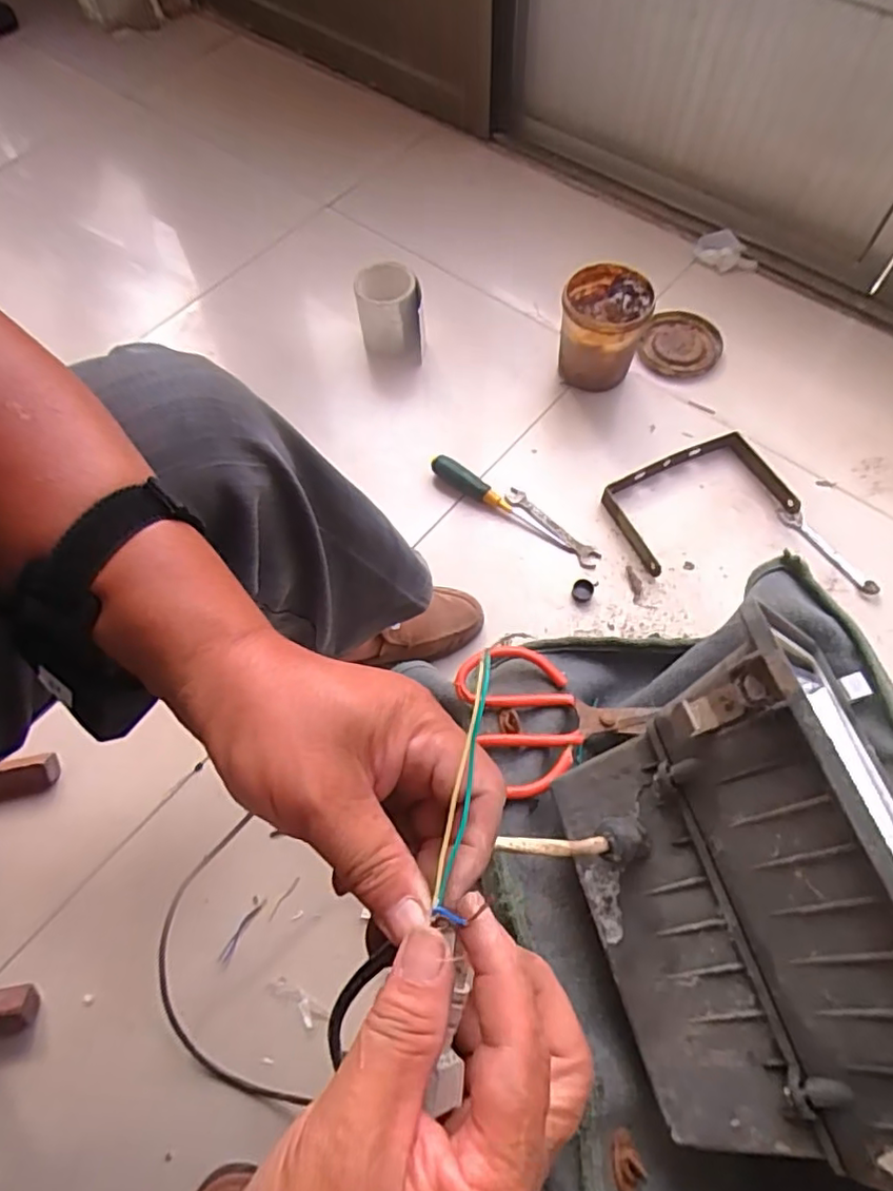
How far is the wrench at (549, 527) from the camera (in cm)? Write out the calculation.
Opposite edges: (506, 493), (597, 564)
Physical size across the view ≈ 15.7 cm
Size in pixels = √((597 - 506)² + (564 - 493)²) = 115 px
Focal length ≈ 630 px
Distance = focal length · physical size / size in pixels = 630 · 15.7 / 115 = 86.0 cm
